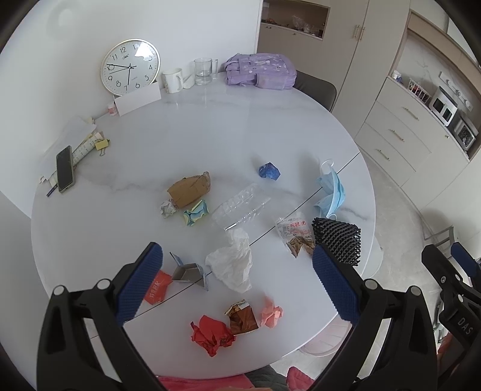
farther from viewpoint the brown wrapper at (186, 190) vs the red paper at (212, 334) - the brown wrapper
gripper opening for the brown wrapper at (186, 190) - 5.4 centimeters
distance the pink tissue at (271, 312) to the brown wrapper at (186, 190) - 28.7 centimeters
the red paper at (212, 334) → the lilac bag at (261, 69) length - 92.8 centimeters
